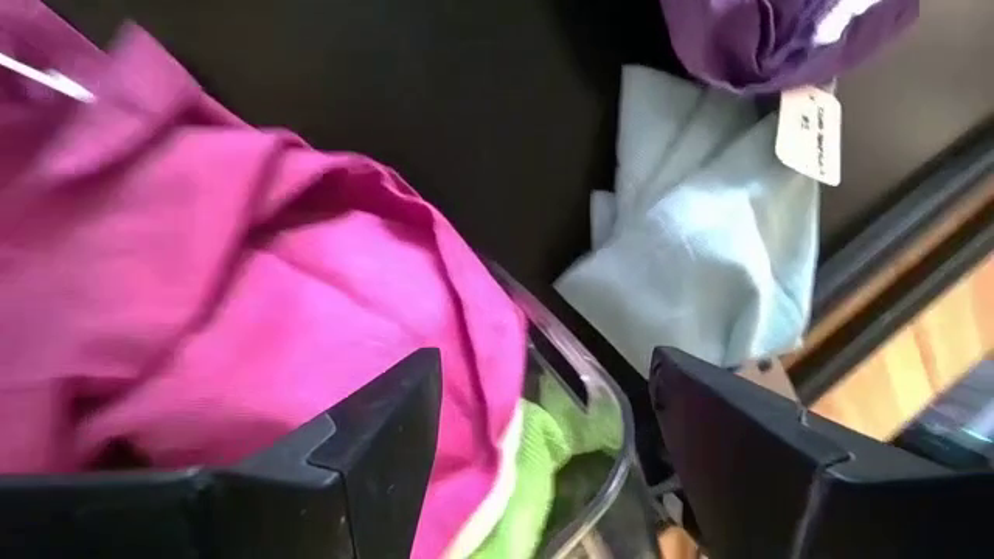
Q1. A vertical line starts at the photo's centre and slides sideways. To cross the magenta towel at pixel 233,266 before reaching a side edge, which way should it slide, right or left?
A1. left

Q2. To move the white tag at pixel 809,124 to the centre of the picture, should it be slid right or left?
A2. left

